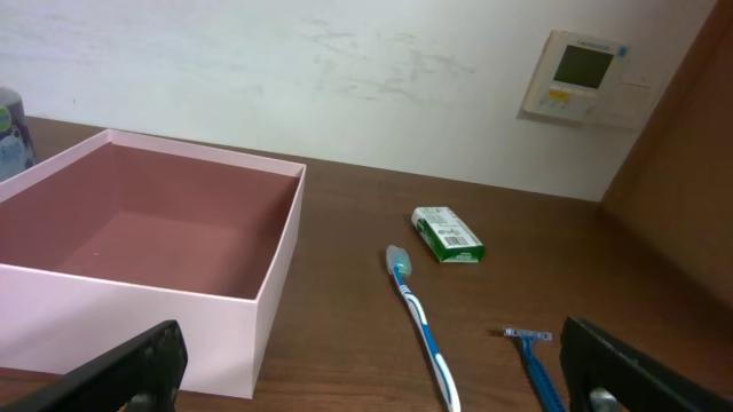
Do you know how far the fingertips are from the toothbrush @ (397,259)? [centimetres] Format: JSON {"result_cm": 30.4}
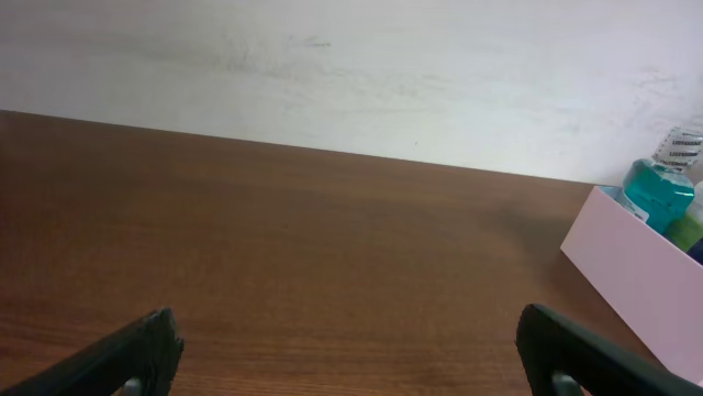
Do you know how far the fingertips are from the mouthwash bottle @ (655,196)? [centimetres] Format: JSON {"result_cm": 39.4}
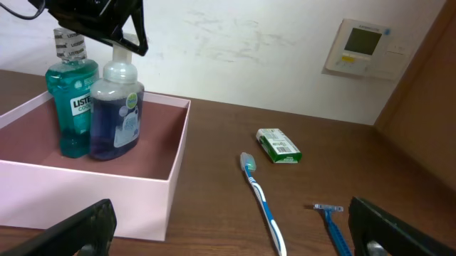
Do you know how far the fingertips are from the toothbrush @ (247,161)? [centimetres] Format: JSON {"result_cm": 30.1}
